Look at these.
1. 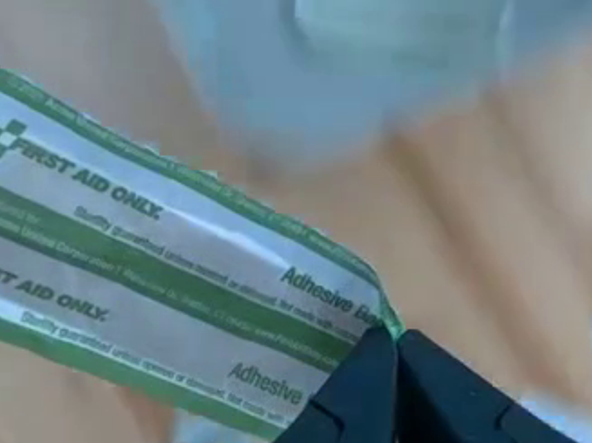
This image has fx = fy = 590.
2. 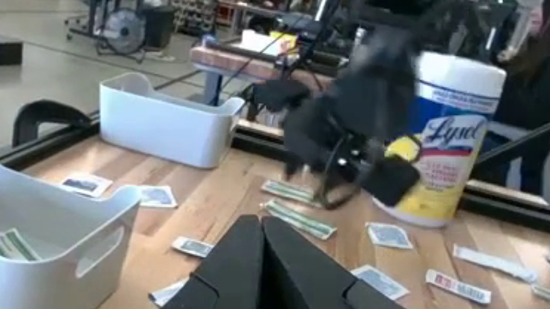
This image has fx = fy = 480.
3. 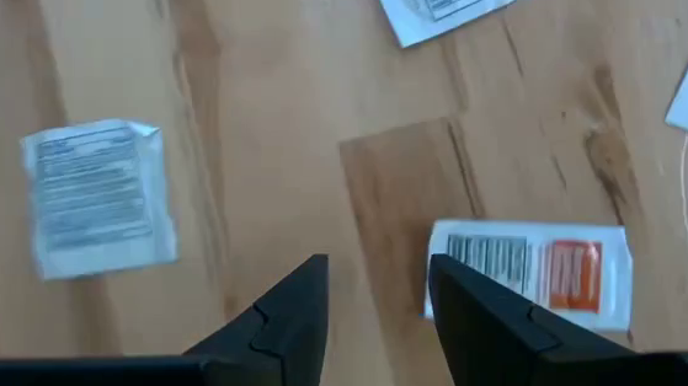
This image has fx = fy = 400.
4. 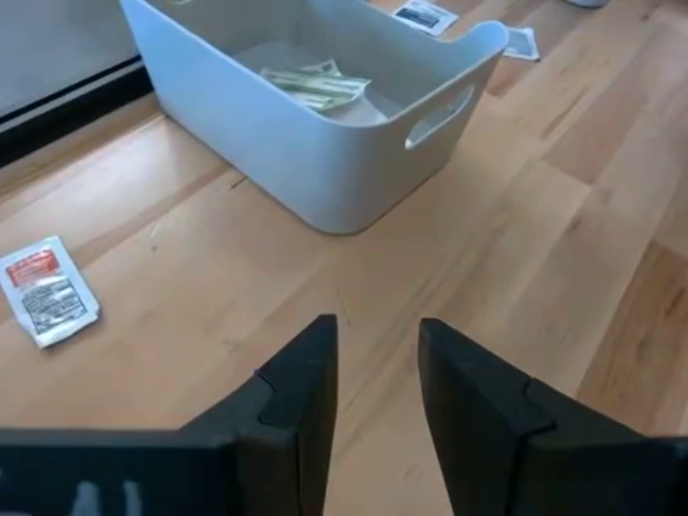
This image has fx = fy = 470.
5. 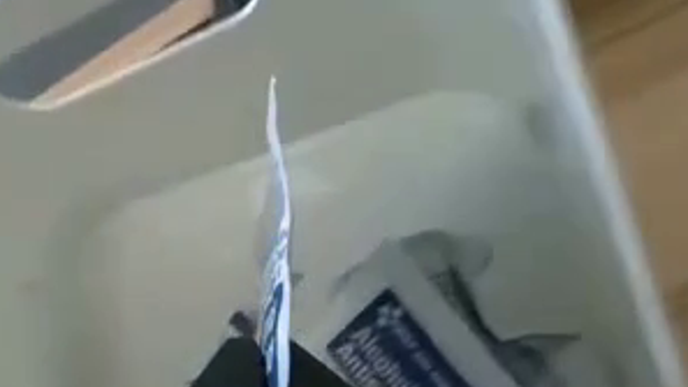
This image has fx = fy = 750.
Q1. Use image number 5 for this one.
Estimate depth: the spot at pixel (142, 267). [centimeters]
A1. 17.4 centimetres

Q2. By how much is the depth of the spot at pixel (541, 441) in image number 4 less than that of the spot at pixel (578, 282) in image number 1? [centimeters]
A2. 17.6 centimetres

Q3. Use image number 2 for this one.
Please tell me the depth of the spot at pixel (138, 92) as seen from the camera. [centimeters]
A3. 74.2 centimetres

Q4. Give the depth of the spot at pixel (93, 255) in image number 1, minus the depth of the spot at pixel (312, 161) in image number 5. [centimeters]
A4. -7.3 centimetres

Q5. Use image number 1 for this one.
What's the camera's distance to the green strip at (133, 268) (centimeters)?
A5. 9.8 centimetres

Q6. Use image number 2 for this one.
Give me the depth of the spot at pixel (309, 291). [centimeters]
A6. 7.1 centimetres

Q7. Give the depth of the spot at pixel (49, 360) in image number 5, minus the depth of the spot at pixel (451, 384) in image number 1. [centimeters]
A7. 9.5 centimetres

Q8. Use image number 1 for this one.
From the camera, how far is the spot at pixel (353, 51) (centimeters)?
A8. 23.1 centimetres

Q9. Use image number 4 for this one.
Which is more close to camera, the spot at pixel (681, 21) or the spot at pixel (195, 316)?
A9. The spot at pixel (195, 316)

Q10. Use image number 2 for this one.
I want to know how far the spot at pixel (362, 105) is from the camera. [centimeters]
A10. 38.9 centimetres

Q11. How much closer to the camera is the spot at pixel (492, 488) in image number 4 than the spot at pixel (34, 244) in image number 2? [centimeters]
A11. 32.1 centimetres

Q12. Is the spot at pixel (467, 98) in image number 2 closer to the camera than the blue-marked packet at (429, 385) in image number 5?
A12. No

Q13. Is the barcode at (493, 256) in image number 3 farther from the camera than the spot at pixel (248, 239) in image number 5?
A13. No

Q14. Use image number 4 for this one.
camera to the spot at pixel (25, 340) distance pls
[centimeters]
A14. 20.7 centimetres

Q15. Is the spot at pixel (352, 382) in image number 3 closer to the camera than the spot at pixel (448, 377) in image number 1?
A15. No

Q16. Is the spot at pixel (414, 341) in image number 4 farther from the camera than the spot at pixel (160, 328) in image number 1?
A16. Yes

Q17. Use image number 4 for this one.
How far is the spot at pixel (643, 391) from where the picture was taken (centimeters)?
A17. 21.9 centimetres

